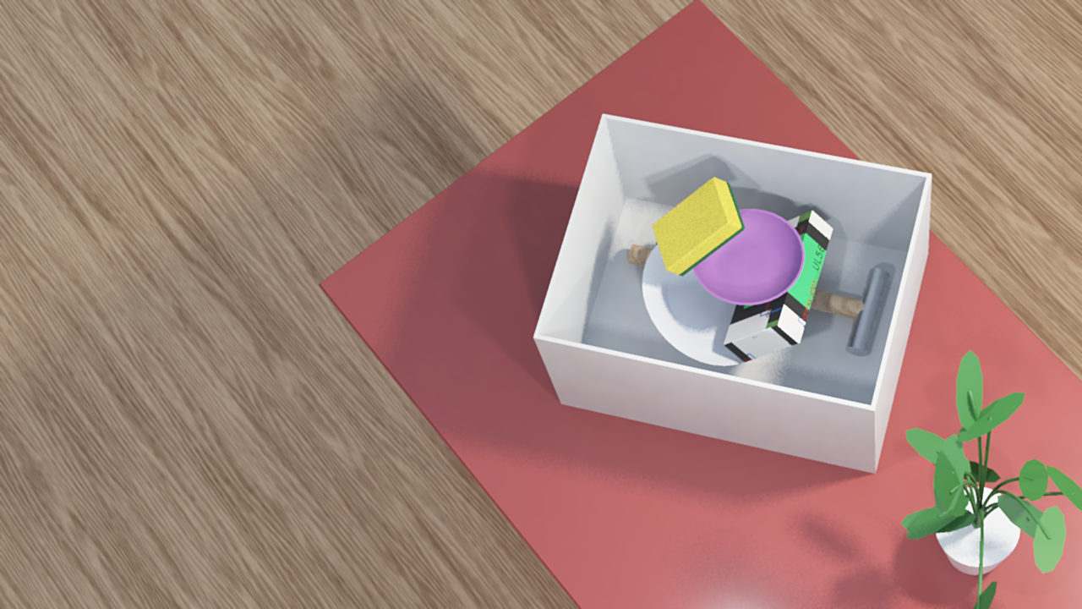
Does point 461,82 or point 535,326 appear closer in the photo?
point 535,326

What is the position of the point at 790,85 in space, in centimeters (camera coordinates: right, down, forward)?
(43.5, -38.2, 348.8)

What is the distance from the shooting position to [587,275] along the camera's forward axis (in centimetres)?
250.1

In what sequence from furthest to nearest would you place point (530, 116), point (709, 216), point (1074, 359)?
point (530, 116) > point (1074, 359) > point (709, 216)

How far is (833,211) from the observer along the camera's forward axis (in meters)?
2.48

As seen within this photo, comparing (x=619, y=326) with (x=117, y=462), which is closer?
(x=619, y=326)

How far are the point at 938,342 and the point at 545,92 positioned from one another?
1.26 metres

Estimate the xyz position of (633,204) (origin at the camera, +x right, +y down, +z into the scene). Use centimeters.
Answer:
(12.1, -13.1, 261.5)

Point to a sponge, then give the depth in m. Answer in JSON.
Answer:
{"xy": [698, 227], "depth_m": 2.375}

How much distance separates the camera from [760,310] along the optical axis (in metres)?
2.41

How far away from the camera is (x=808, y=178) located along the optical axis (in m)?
2.42

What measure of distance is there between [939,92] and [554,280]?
1.32 meters

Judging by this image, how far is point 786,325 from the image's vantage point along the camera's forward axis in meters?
2.37

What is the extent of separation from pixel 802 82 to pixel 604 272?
1037mm

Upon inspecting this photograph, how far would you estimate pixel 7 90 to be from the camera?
3.74m

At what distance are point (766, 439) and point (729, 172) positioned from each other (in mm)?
330

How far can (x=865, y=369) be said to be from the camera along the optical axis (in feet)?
8.12

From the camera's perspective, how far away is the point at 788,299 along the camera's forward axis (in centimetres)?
238.3
